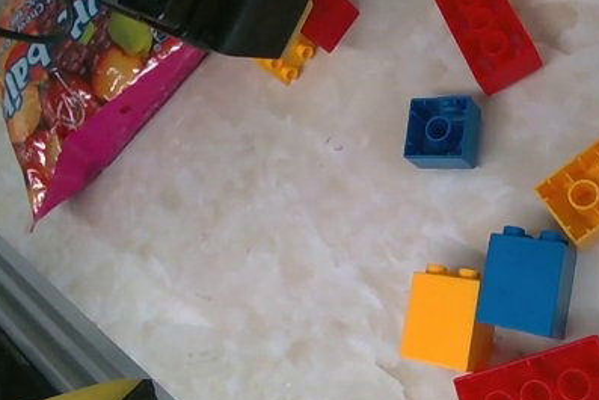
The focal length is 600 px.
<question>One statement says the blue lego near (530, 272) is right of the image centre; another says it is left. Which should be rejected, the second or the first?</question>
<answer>The second</answer>
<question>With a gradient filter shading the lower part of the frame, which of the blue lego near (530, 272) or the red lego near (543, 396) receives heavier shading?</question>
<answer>The red lego</answer>
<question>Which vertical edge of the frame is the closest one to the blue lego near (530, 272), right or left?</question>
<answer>Right</answer>
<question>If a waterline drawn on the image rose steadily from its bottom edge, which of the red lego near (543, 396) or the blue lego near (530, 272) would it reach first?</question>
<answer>The red lego</answer>
